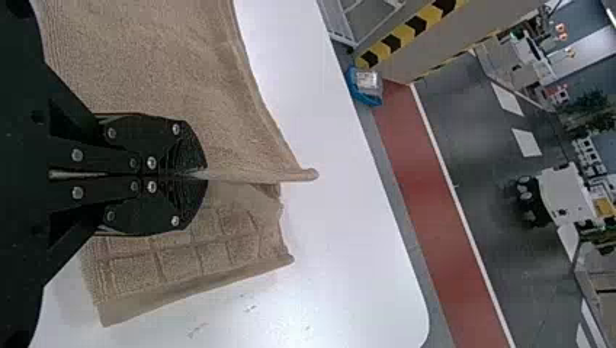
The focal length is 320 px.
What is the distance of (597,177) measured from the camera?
10887 millimetres

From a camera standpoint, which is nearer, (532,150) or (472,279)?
(472,279)

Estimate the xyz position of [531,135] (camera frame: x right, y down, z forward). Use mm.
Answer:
(4769, -814, 6836)

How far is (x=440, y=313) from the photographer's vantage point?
6.685 ft

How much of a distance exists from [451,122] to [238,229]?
3649 mm

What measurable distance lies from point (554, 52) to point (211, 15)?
13200 millimetres

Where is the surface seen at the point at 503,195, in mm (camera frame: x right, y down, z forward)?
(2376, 279, 3907)

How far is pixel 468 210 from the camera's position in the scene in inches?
116.54

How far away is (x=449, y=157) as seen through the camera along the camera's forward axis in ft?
10.182

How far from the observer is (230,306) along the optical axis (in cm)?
26.3

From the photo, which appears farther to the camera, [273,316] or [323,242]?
[323,242]

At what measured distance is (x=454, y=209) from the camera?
2744 mm

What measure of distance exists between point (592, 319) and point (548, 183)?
7.399 ft

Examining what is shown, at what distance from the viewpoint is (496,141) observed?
4.598m

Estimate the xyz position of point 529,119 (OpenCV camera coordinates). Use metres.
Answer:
(5.164, -1.268, 7.451)

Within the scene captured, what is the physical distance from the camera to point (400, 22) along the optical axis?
2034 mm

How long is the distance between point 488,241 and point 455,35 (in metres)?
1.976

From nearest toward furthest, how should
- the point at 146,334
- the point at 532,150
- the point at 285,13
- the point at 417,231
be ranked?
the point at 146,334 → the point at 285,13 → the point at 417,231 → the point at 532,150

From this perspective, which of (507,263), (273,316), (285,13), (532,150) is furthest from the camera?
(532,150)

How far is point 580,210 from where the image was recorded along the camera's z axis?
12.432 ft

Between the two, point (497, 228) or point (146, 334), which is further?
point (497, 228)

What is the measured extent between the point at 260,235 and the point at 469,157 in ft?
12.163

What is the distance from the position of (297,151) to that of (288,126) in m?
0.033
